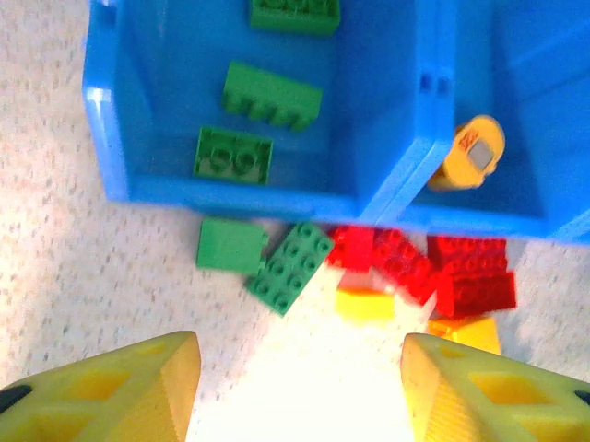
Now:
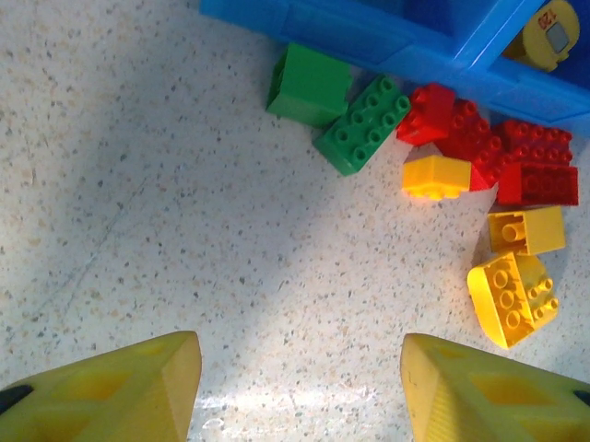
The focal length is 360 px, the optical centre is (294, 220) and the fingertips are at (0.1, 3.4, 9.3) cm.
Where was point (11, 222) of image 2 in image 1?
out of view
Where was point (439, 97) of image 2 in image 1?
[357, 237]
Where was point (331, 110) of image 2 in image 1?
[247, 271]
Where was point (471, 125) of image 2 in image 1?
[397, 251]
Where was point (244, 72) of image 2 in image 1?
[173, 232]
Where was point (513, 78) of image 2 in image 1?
[424, 222]
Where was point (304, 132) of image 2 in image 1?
[235, 277]
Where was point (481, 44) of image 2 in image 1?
[383, 205]
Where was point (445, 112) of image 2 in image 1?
[365, 250]
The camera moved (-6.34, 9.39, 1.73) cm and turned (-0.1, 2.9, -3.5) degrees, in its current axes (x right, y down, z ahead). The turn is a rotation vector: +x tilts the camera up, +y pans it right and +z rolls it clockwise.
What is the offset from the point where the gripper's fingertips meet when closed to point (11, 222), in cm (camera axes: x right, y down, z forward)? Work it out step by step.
Match in image 1: out of view, so can't triangulate
Depth ≈ 17.9 cm
Right of the camera ≈ -14.3 cm
Down from the camera ≈ 0.1 cm
From the fingertips = (right, down, depth) - fingertips = (-14.3, 0.1, 17.9) - (0.1, 3.4, 9.3) = (-14.4, -3.3, 8.6) cm
Would closing now pinch that exact spot? no
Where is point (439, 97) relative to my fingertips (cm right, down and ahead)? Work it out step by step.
Match in image 1: (357, 237)
Lens distortion: small
Corrected for the turn = (357, 237) rotated by (0.1, -2.9, 3.5) degrees = (337, 239)
Disparity in y = 239 - 97 = 142 px
Pixels from centre = 239 - 220 = 19 px
Depth = (focal length × move down - pixels from centre × move ahead) / disparity = (360 × 9.39 - 19 × 1.73) / 142 = (3380.4 - 32.87) / 142 = 3347.53 / 142 = 23.6 cm
Right of the camera = (x - centre x) × depth / focal length = (439 - 294) × 23.6 / 360 = 9.5 cm
Down from the camera = (y - centre y) × depth / focal length = (97 - 220) × 23.6 / 360 = -8.1 cm
From the fingertips = (right, down, depth) - fingertips = (9.5, -8.1, 23.6) - (0.1, 3.4, 9.3) = (9.4, -11.5, 14.3) cm
Would closing now pinch that exact spot? no
